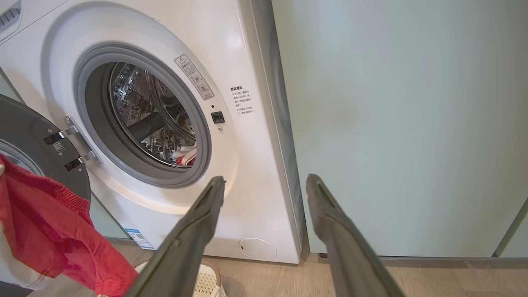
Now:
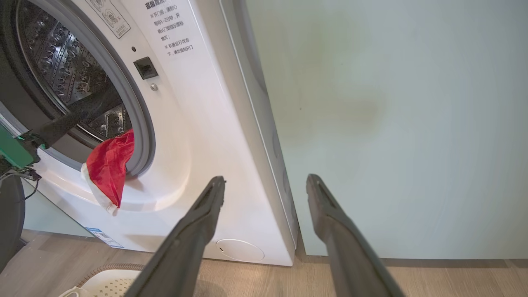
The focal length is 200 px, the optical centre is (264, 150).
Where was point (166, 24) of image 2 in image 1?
[240, 98]
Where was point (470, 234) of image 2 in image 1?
[428, 235]
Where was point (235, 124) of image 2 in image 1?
[270, 153]
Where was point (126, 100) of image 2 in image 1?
[198, 134]
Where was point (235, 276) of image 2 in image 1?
[251, 273]
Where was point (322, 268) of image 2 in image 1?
[322, 267]
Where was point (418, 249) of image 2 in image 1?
[393, 247]
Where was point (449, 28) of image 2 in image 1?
[391, 111]
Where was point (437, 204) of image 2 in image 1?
[400, 211]
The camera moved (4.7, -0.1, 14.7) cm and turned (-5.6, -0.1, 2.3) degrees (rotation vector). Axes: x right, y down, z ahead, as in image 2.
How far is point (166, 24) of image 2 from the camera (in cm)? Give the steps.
In image 1: (240, 98)
Lens distortion: small
Corrected for the turn = (240, 98) rotated by (5.6, 0.1, -2.3) degrees = (237, 78)
Shift in x = 237 - 166 = 71 px
Pixels from centre = 237 - 264 = -27 px
Depth = (focal length * move right - pixels from centre * move ahead) / shift = (200 * 4.7 - (-27) * 14.7) / 71 = (940 - (-396.9)) / 71 = 1336.9 / 71 = 18.8 cm
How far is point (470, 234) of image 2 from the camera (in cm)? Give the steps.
In image 1: (428, 235)
Lens distortion: too large to triangulate
Estimated depth ≈ 29.4 cm
